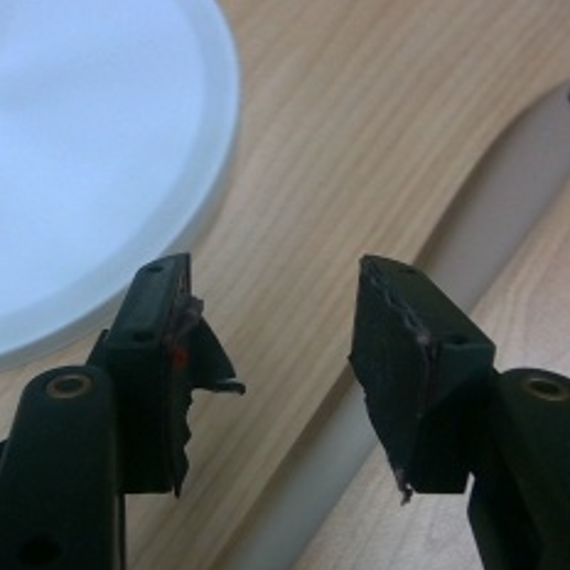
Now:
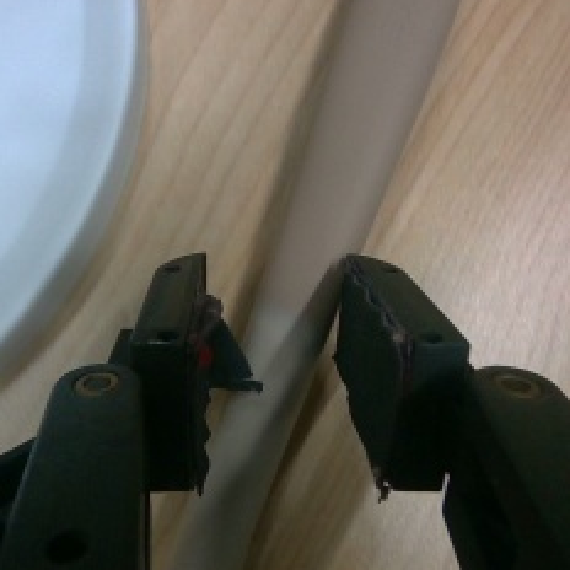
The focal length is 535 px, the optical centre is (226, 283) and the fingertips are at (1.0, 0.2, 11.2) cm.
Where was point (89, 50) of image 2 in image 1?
[205, 107]
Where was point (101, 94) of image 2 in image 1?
[211, 134]
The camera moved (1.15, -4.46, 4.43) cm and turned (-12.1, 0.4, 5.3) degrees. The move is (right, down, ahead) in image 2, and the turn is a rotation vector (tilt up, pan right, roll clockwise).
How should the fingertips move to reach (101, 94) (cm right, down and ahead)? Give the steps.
Match in image 1: (211, 134)
Lens distortion: small
Without the rotation = (211, 134) rotated by (12.1, -0.4, -5.3) degrees = (185, 5)
Disparity in y = 5 - 94 = -89 px
Pixels from centre = 5 - 283 = -278 px
Depth = (focal length * move down - pixels from centre * move ahead) / disparity = (535 * (-4.46) - (-278) * 4.43) / (-89) = (-2386.1 - (-1231.54)) / (-89) = -1154.56 / (-89) = 13.0 cm
Right of the camera = (x - centre x) * depth / focal length = (101 - 226) * 13.0 / 535 = -3.0 cm
Down from the camera = (y - centre y) * depth / focal length = (94 - 283) * 13.0 / 535 = -4.6 cm
From the fingertips = (right, down, depth) - fingertips = (-3.0, -4.6, 13.0) - (1.0, 0.2, 11.2) = (-4.0, -4.8, 1.8) cm
Would the fingertips close on that exact spot? no
